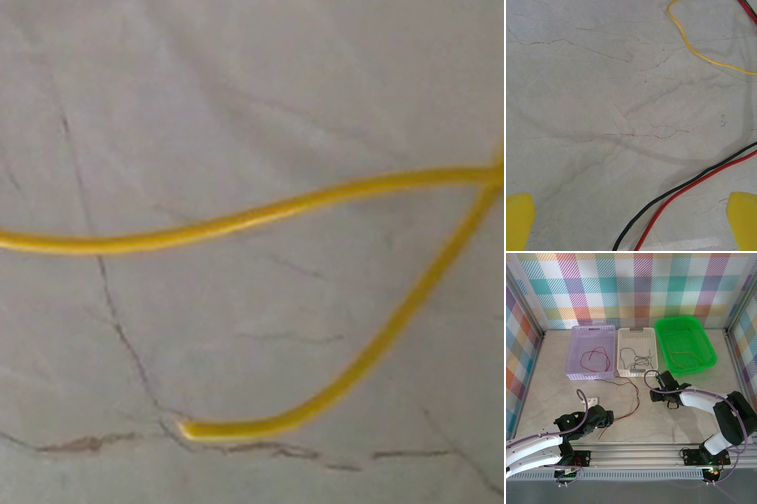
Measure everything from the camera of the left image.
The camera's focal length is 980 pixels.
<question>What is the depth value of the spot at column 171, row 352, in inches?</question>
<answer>4.9 inches.</answer>
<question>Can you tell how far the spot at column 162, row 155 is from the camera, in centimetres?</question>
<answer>12.5 centimetres.</answer>
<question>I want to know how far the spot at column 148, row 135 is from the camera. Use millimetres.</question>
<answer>125 millimetres.</answer>
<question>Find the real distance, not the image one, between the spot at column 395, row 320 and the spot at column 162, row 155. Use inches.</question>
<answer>1.4 inches.</answer>
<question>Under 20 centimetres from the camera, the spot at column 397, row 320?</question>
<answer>Yes.</answer>
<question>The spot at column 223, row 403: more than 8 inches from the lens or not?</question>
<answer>No.</answer>
